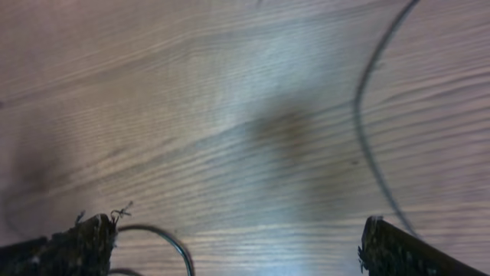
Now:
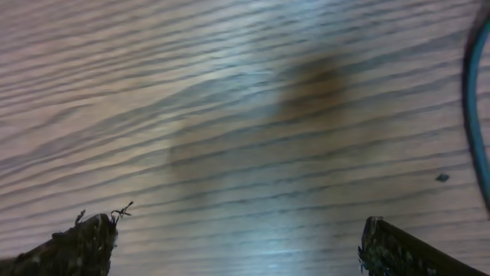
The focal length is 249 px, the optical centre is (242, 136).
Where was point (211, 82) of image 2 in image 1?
[248, 122]
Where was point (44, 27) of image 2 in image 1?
[168, 98]
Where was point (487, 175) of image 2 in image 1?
[372, 160]
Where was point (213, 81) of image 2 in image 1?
[249, 122]
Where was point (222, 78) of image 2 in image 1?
[253, 121]
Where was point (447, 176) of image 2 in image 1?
[357, 162]
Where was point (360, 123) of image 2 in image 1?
[315, 139]
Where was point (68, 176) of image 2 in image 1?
[169, 172]
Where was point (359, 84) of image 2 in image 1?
[313, 122]
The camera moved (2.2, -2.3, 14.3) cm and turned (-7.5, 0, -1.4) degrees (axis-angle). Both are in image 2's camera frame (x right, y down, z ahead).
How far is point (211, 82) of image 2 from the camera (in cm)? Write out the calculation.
In image 1: (248, 122)
Lens distortion: small
With the camera's turn undone = (248, 122) rotated by (7.5, 0, 1.4) degrees = (249, 89)
Parallax in x = 249 − 211 = 38 px
Pixels from centre = 249 − 242 = 7 px
Depth = (focal length × move right − pixels from centre × move ahead) / parallax = (249 × 2.2 − 7 × 14.3) / 38 = (547.8 − 100.1) / 38 = 447.7 / 38 = 11.8 cm
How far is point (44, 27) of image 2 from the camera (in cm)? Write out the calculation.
In image 1: (168, 98)
Lens distortion: small
With the camera's turn undone = (168, 98) rotated by (7.5, 0, 1.4) degrees = (167, 62)
Parallax in x = 167 − 44 = 123 px
Pixels from centre = 167 − 242 = -75 px
Depth = (focal length × move right − pixels from centre × move ahead) / parallax = (249 × 2.2 − (-75) × 14.3) / 123 = (547.8 − (-1072.5)) / 123 = 1620.3 / 123 = 13.2 cm
